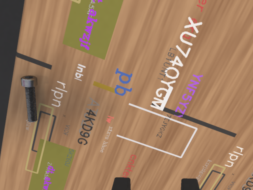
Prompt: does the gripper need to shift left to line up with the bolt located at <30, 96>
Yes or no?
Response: Yes.

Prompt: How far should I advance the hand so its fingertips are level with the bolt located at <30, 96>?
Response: Something like 79 millimeters.

